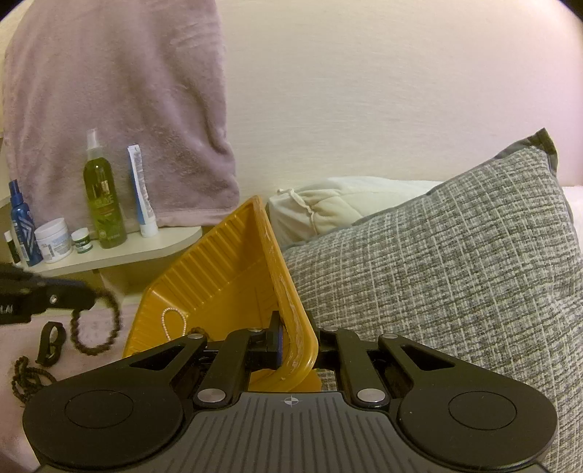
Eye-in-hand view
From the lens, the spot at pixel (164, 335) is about 27.9 cm away.
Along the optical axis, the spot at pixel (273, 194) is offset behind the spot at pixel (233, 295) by 16.1 cm.
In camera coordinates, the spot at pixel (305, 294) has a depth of 28.6 cm.
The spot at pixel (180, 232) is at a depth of 38.3 cm.
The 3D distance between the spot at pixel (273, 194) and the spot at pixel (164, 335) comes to 30.5 cm.
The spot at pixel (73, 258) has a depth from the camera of 32.0 cm.
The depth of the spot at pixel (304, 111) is 42.8 cm.
